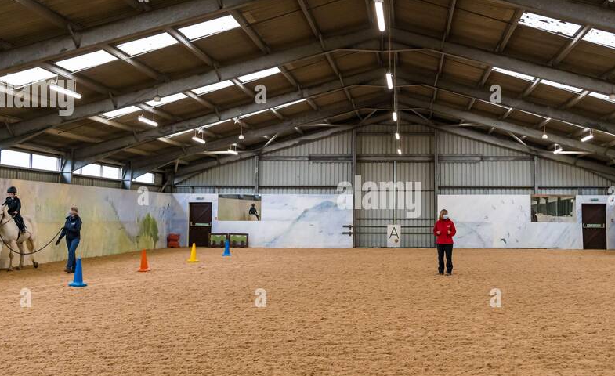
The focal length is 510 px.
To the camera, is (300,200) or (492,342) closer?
(492,342)

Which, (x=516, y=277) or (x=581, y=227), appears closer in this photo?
(x=516, y=277)

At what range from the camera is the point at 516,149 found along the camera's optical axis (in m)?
28.6

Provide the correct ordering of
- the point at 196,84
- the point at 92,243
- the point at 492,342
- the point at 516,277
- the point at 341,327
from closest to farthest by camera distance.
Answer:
the point at 492,342
the point at 341,327
the point at 516,277
the point at 196,84
the point at 92,243

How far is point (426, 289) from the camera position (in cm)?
1077

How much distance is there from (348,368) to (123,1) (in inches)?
432

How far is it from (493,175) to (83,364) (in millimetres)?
27446

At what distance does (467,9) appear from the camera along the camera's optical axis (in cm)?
1433

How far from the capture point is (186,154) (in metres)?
28.6

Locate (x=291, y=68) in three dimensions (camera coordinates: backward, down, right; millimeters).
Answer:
(-20764, -4657, -513)

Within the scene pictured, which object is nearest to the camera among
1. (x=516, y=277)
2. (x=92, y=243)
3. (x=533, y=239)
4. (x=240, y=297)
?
(x=240, y=297)

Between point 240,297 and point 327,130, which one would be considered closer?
point 240,297

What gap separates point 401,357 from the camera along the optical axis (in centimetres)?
520

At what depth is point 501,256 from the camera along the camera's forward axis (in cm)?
2147

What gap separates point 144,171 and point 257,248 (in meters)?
7.33

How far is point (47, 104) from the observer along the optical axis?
719 inches

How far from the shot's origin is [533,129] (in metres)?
24.6

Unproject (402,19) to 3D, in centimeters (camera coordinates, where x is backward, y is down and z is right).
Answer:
(-1707, -554, 320)

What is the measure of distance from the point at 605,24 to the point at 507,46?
183 inches

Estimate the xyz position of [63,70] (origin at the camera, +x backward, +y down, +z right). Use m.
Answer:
(-16.23, -3.34, -6.93)

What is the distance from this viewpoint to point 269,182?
31.5 m

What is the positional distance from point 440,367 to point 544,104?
1930 cm

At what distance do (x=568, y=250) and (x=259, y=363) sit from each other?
2565 centimetres
